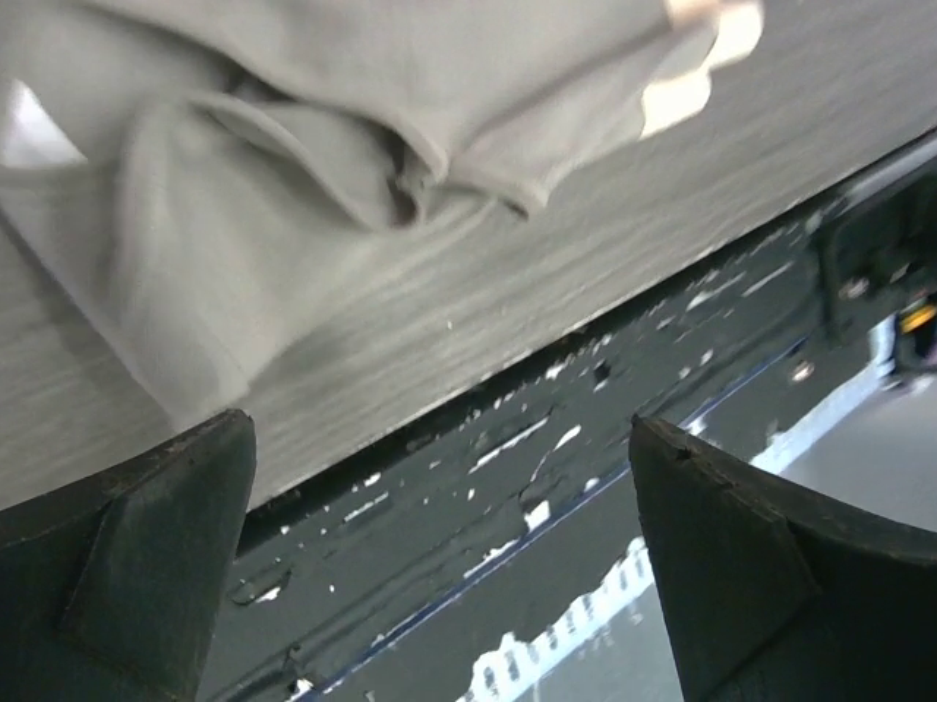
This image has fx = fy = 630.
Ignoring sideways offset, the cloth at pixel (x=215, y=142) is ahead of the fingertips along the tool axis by 6.8 cm.
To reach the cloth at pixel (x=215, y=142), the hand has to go left.
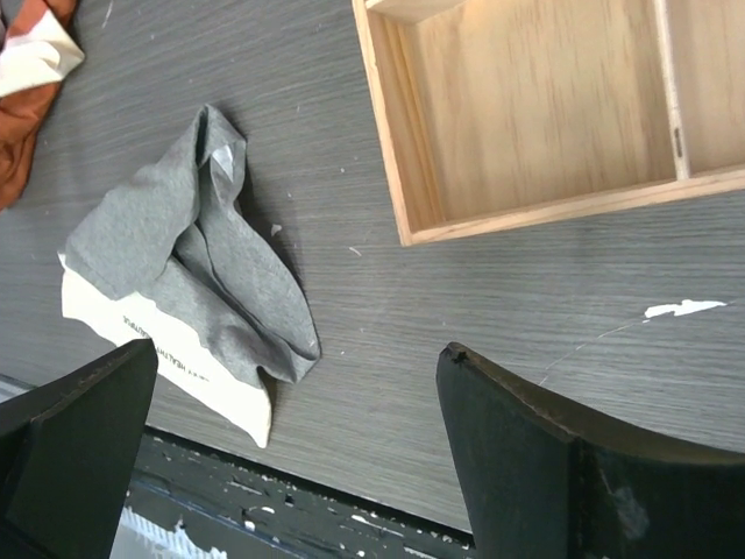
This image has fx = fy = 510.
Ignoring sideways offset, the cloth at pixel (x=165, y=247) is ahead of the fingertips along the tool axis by 19.5 cm.
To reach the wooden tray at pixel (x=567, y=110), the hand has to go right.
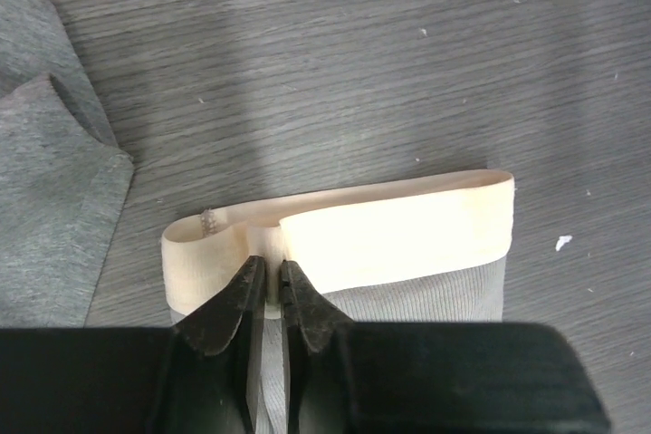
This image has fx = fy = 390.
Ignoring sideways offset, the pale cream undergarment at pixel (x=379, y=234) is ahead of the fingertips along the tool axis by 1.3 cm.
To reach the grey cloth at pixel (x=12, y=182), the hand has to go left.
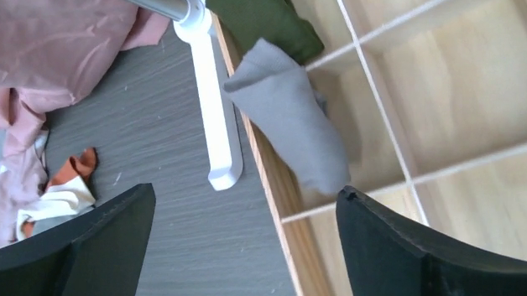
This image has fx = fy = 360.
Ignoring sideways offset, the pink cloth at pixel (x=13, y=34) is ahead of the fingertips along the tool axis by 21.2 cm.
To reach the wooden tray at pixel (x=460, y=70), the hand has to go right.
